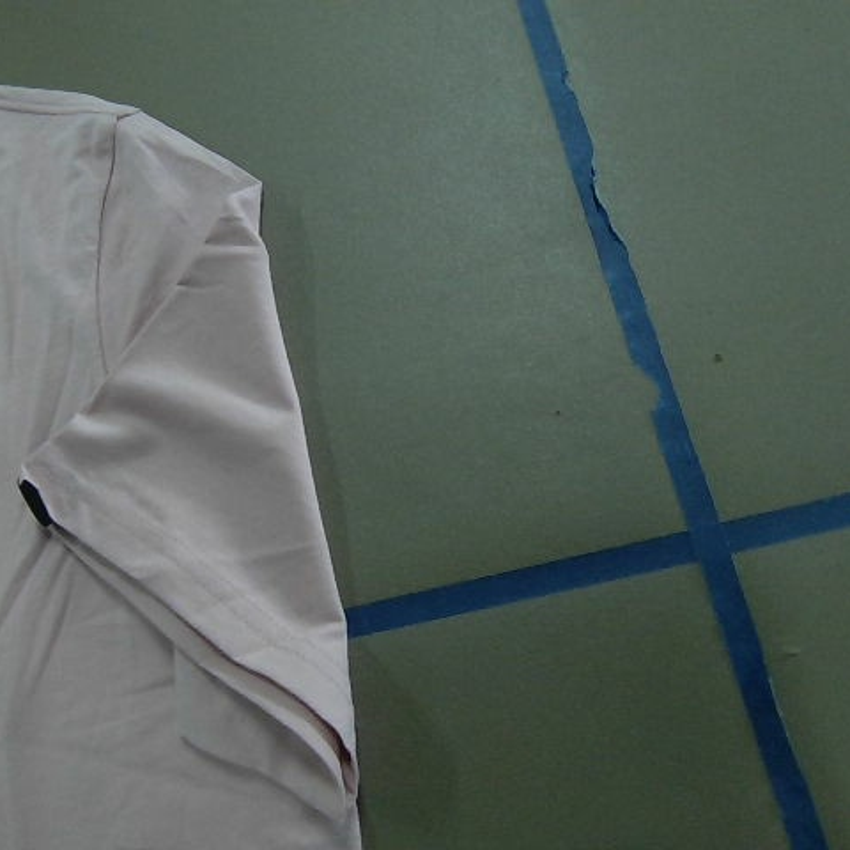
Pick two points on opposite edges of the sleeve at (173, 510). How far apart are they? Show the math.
Actual span: about 22.7 cm
Endpoints: (109, 179), (221, 756)
Span in the image = sqrt((221 - 109)^2 + (756 - 179)^2) = 588 px
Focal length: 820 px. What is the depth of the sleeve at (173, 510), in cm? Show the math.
Depth = focal length * actual span / span in the image = 820 * 22.7 / 588 = 31.7 cm
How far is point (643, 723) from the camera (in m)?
0.250
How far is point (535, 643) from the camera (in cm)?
26.2
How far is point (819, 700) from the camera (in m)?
0.243
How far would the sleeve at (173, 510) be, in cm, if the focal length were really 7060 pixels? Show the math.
Depth = focal length * actual span / span in the image = 7060 * 22.7 / 588 = 272.6 cm
